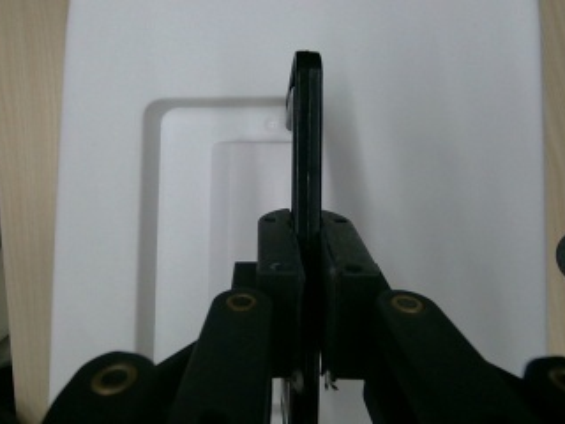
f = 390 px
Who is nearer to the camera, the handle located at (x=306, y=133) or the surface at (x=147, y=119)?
The handle located at (x=306, y=133)

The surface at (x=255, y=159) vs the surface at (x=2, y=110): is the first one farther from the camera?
No

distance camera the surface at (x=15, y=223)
32.9 centimetres

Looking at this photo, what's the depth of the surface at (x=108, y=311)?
14.1 centimetres

